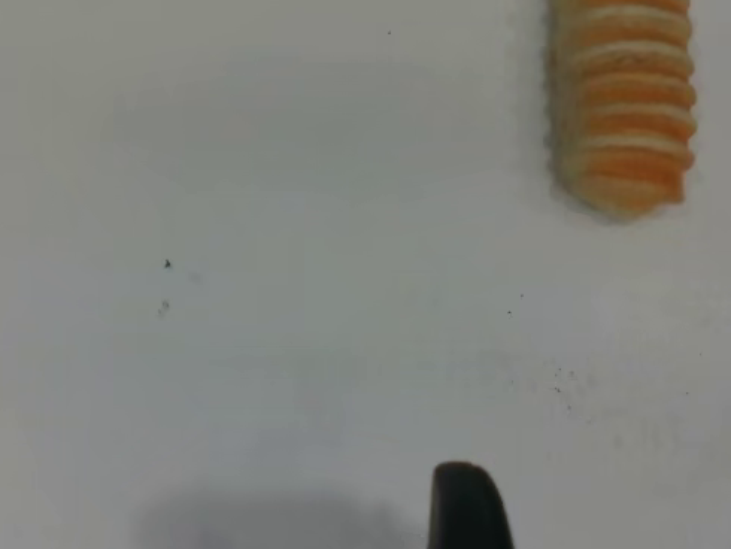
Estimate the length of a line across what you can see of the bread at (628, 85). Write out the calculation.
Physical size ≈ 6.8 cm
Opposite edges: (548, 85), (692, 85)
Apparent size = 692 - 548 = 144 px
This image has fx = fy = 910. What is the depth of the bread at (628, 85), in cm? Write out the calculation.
Depth = focal length · physical size / apparent size = 910 · 6.8 / 144 = 43.0 cm
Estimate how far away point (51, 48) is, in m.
0.47
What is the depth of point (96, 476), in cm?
41.9
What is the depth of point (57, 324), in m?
0.43
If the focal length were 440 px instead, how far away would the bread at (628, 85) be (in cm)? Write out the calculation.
Depth = focal length · physical size / apparent size = 440 · 6.8 / 144 = 20.8 cm
